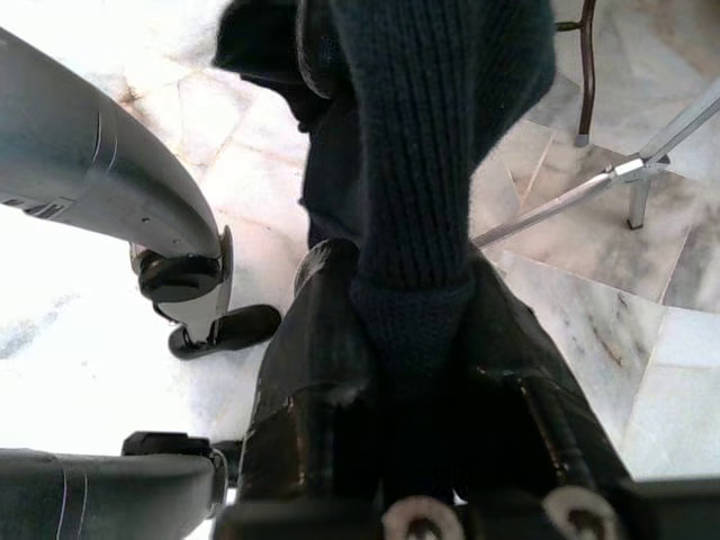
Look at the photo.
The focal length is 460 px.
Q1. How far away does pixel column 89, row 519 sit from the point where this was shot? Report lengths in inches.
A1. 10.9 inches or so.

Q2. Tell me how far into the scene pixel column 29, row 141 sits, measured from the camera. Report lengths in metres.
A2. It's 0.242 metres away.

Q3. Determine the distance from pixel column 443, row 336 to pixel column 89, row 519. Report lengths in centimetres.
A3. Just about 31.5 centimetres.

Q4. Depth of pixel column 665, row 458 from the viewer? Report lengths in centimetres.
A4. The camera is 80.6 centimetres from pixel column 665, row 458.

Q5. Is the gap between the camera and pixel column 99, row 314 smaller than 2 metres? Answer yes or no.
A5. Yes.

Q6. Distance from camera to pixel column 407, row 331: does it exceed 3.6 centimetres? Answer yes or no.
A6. Yes.

